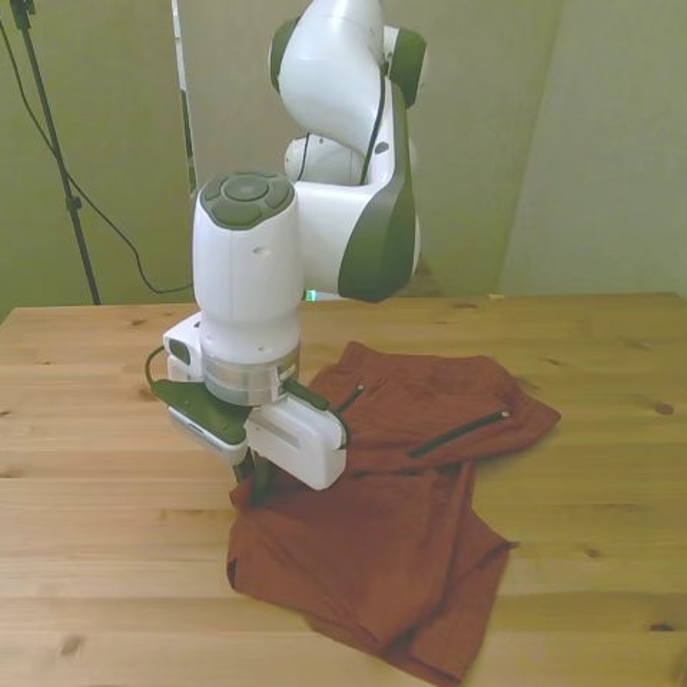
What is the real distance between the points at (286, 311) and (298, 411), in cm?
9.3
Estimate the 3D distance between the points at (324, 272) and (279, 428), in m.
0.14
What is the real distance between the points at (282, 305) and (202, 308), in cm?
6.4
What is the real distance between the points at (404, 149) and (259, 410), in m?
0.28
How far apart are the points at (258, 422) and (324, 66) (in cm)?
36.1
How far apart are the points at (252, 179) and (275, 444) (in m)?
0.23
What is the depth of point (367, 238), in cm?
45.8
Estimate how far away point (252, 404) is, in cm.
48.4
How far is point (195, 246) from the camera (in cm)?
42.0
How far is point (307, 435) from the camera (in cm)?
47.4
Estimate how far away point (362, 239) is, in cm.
45.9
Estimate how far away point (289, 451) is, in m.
0.50
